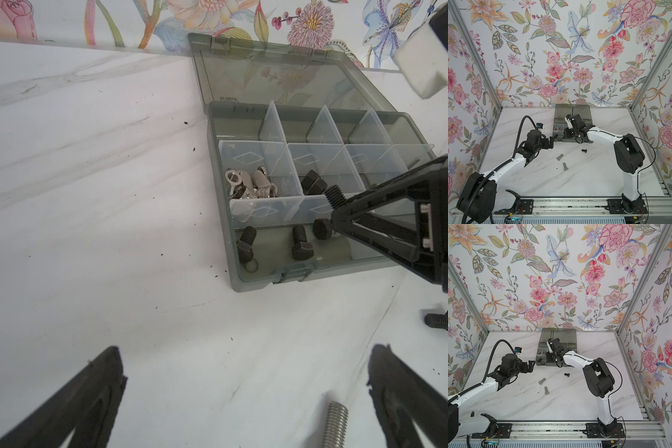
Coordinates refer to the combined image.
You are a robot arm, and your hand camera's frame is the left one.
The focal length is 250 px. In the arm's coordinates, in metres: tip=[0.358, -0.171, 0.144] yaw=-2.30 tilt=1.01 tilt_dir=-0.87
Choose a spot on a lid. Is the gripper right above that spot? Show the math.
Lid: pixel (260, 77)
Spot straight below the gripper: (207, 370)
Offset right in the image ≈ 0.058 m
Offset up in the image ≈ 0.385 m
Image right, in the arm's axes = (cos(yaw), sin(yaw)) = (cos(-2.30), sin(-2.30)) = (-0.666, -0.746)
Image up, in the arm's axes = (-sin(yaw), cos(yaw)) = (0.746, -0.666)
Move = offset right * image right + offset up * image up = 0.058 * (-0.666, -0.746) + 0.385 * (0.746, -0.666) = (0.249, -0.300) m
New position = tip + move = (0.358, -0.171) + (0.249, -0.300) = (0.607, -0.471) m
Distance to move = sqrt(0.249^2 + (-0.300)^2) = 0.390 m
Lined up (within 0.02 m)? 0.390 >= 0.02, so no
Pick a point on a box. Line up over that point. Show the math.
Box: pixel (233, 271)
Spot straight below the gripper: (207, 370)
Offset right in the image ≈ 0.014 m
Offset up in the image ≈ 0.067 m
Image right, in the arm's axes = (cos(yaw), sin(yaw)) = (cos(-2.30), sin(-2.30)) = (-0.666, -0.746)
Image up, in the arm's axes = (-sin(yaw), cos(yaw)) = (0.746, -0.666)
Move = offset right * image right + offset up * image up = 0.014 * (-0.666, -0.746) + 0.067 * (0.746, -0.666) = (0.041, -0.055) m
New position = tip + move = (0.358, -0.171) + (0.041, -0.055) = (0.399, -0.226) m
Distance to move = sqrt(0.041^2 + (-0.055)^2) = 0.069 m
Lined up already (within 0.02 m)? 0.069 >= 0.02, so no
